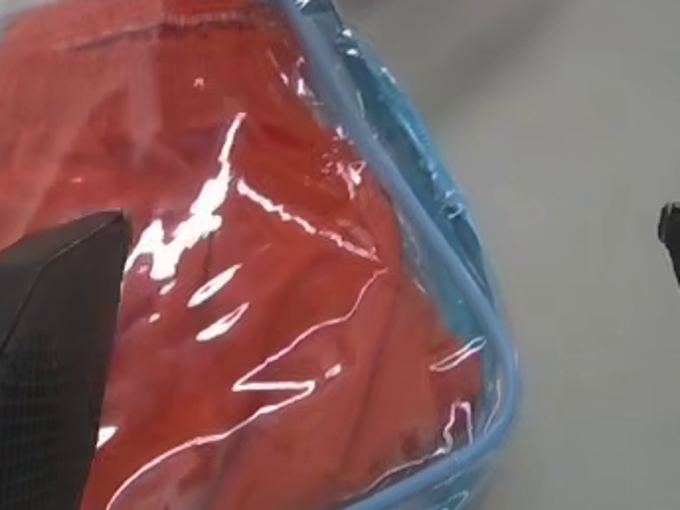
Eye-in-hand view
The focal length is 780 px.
Which is the more distant of the point at (257,84) and the point at (400,418)? -> The point at (257,84)
Does the point at (91,329) appear closer to the camera than the point at (220,184) in this picture? -> Yes
quick q: the point at (93,60) farther from cam than the point at (93,331)? -> Yes
Does the gap between the lens and the point at (461,36) exceed 7.5 in? -> Yes
Not the pixel distance, the real one: how far is the point at (91,329) from the point at (93,60)? A rough figure will do. -> 7 in
